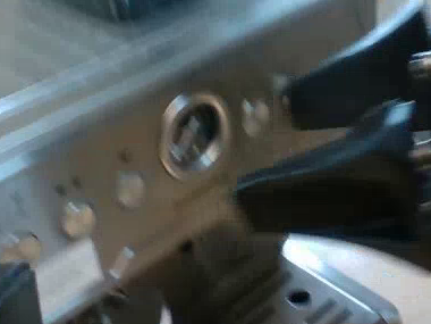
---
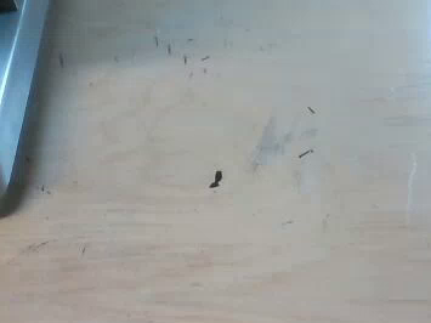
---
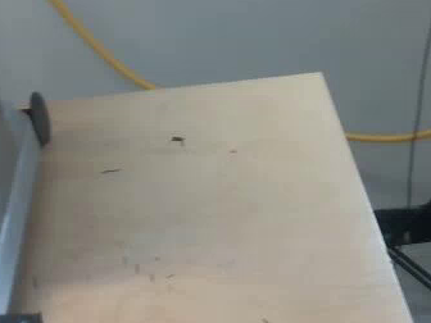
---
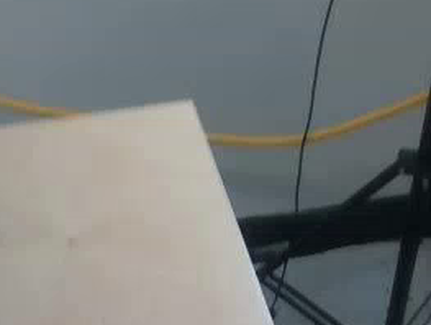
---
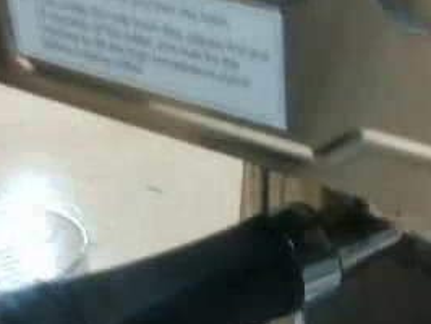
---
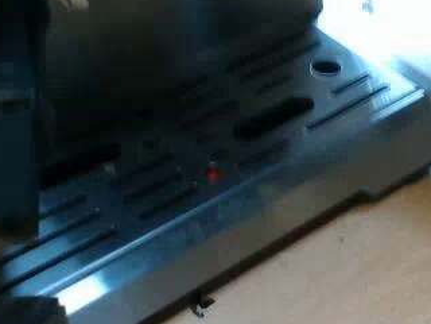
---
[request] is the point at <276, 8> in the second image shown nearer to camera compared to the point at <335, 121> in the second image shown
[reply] No.
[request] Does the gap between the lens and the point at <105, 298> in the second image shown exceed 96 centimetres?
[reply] No.
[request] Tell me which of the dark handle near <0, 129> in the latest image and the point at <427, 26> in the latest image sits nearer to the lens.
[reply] The dark handle near <0, 129> in the latest image.
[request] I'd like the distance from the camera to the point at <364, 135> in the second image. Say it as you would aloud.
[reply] Forty-five centimetres.
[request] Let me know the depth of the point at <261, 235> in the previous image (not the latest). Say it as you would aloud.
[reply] Twenty-three centimetres.
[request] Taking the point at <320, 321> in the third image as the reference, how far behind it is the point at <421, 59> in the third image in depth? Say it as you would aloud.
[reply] Eighty-one centimetres.
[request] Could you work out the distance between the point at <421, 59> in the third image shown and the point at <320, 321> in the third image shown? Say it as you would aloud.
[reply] Ninety-one centimetres.
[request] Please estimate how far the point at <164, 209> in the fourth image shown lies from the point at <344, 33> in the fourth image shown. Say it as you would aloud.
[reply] Seventy-three centimetres.
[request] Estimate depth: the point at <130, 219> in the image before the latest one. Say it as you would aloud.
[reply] Fifty-eight centimetres.
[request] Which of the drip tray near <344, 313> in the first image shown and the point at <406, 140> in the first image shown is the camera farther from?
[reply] The drip tray near <344, 313> in the first image shown.
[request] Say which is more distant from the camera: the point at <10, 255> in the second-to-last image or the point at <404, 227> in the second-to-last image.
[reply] The point at <10, 255> in the second-to-last image.
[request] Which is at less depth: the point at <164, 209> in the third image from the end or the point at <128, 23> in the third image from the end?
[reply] The point at <164, 209> in the third image from the end.
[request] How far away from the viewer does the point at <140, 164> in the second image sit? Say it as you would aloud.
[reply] Forty-five centimetres.
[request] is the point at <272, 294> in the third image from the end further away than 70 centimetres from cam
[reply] Yes.
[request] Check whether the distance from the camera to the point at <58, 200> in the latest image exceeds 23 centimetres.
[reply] Yes.
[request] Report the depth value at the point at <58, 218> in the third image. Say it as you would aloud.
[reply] Sixty-seven centimetres.
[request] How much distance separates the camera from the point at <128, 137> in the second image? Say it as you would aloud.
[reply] Forty-seven centimetres.
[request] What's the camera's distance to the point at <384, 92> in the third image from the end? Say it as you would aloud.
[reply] One hundred forty-one centimetres.
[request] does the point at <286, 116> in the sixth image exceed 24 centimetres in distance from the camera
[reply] Yes.
